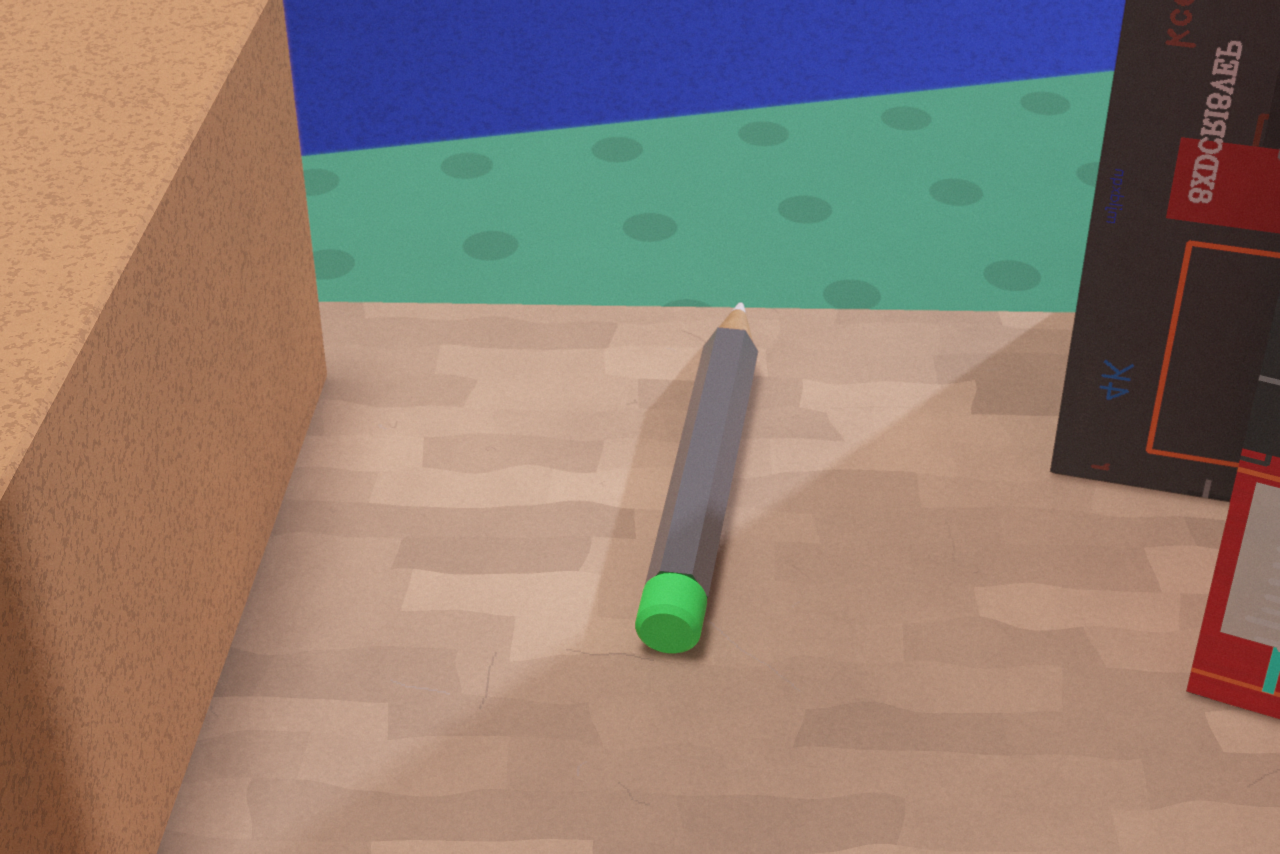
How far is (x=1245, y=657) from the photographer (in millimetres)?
288

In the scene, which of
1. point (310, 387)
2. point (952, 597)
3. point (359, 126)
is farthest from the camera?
point (359, 126)

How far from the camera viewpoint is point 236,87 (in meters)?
0.292

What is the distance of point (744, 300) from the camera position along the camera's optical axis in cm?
38.6

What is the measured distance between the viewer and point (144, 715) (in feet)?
0.863

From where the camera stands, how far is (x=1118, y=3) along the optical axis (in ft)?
6.287

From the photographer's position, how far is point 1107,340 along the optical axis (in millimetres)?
320

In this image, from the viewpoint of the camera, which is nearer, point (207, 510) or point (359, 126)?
point (207, 510)

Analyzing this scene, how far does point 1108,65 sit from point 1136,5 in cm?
159.1

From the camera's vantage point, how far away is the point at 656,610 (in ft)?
0.979

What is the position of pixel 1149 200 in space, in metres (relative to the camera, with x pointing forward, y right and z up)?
(0.303, 0.078, 0.035)

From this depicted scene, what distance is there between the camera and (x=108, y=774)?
250 mm

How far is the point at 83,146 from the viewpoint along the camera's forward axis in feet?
0.883

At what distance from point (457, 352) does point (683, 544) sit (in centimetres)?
7.8

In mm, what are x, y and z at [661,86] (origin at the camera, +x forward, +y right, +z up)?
(1780, 19, 307)

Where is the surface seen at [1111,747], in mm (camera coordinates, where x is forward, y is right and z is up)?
(288, 69, -47)

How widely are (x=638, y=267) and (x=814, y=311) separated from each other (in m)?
0.039

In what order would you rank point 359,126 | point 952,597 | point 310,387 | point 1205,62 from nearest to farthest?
1. point 1205,62
2. point 952,597
3. point 310,387
4. point 359,126

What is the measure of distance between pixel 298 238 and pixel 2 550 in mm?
131

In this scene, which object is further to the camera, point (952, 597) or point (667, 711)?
point (952, 597)

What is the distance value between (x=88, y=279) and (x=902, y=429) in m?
0.157

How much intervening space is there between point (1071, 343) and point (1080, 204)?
0.100m

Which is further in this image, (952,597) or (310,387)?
(310,387)
